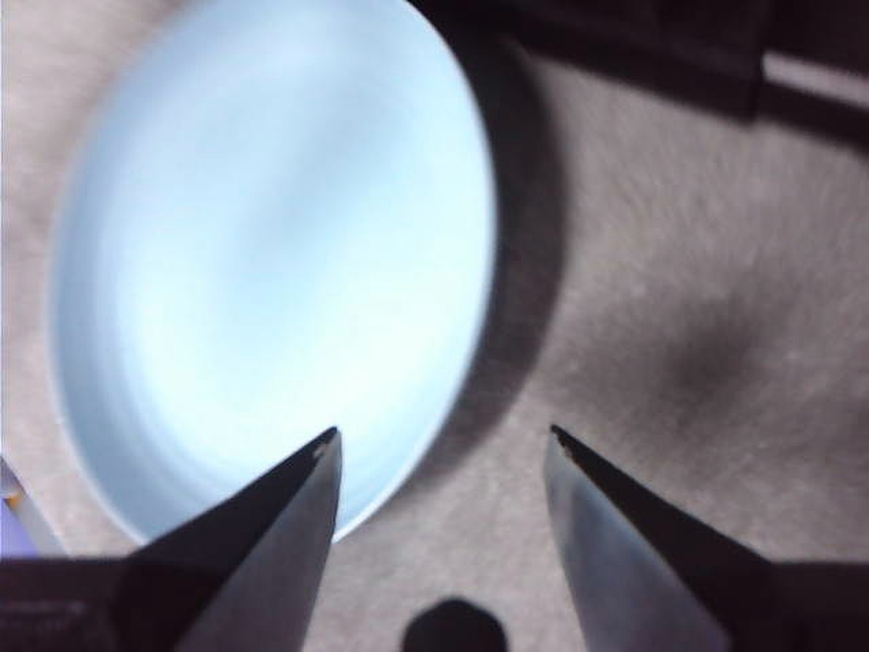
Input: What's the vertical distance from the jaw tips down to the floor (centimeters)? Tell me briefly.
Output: The drop is 4.8 centimeters.
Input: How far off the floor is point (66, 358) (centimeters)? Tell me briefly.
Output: It's 3.0 centimeters up.
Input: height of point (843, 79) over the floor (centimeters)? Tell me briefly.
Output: Its height is 2.2 centimeters.
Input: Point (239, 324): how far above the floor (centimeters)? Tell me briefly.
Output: Its height is 0.0 centimeters.
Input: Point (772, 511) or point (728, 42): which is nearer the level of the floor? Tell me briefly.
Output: It's point (772, 511).
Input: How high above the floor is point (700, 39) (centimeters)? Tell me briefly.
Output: Its height is 2.6 centimeters.
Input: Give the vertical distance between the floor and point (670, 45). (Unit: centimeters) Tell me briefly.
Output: It's 2.4 centimeters up.
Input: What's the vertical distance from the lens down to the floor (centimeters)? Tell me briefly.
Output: The camera is at 16.7 centimeters.
